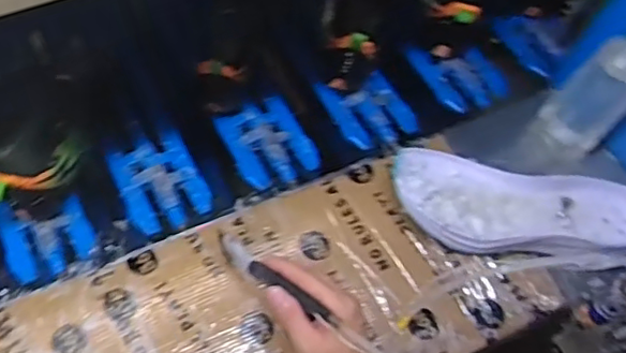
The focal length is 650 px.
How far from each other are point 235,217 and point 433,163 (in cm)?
22.6

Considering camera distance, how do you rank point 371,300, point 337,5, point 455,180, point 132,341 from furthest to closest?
1. point 337,5
2. point 455,180
3. point 371,300
4. point 132,341

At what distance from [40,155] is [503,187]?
1.647 ft

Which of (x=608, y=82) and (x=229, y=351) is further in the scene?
(x=608, y=82)

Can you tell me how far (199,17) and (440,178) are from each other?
45.3cm

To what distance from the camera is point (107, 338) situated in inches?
23.63

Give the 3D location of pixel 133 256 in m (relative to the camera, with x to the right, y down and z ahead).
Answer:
(-0.187, 0.083, 0.648)

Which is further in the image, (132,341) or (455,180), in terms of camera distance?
(455,180)

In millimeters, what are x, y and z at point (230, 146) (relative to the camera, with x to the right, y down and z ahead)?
(-103, -36, 792)

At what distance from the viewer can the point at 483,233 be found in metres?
0.711

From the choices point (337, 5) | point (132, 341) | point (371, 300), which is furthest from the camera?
point (337, 5)

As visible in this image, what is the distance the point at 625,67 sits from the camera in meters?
0.723

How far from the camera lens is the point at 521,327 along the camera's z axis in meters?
0.700

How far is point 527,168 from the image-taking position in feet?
2.883

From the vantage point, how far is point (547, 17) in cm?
98.4

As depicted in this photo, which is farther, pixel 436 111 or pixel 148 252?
pixel 436 111

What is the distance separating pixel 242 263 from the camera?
627 mm

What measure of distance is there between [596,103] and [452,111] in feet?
0.551

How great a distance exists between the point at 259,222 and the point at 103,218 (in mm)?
184

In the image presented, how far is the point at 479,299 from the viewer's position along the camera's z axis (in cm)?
70.1

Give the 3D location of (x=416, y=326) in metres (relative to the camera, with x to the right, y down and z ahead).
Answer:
(0.102, 0.154, 0.670)

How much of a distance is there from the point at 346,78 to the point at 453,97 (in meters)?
0.149

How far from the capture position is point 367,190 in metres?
0.744
